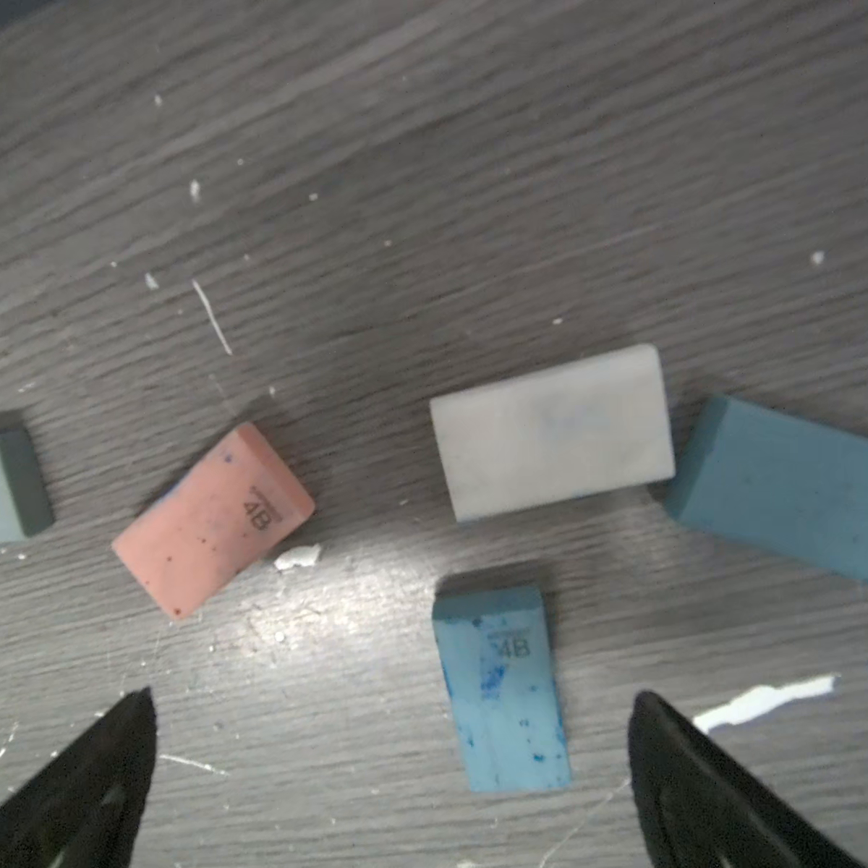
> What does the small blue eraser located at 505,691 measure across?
2.4 centimetres
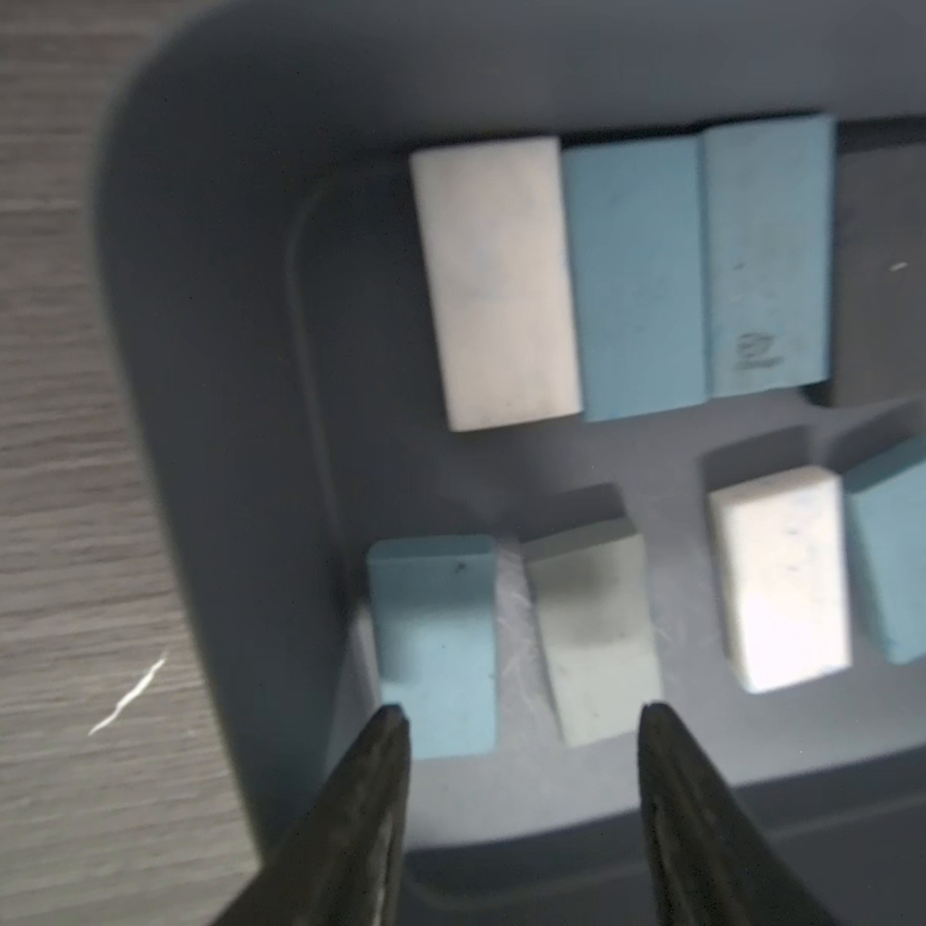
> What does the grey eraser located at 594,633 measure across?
2.4 centimetres
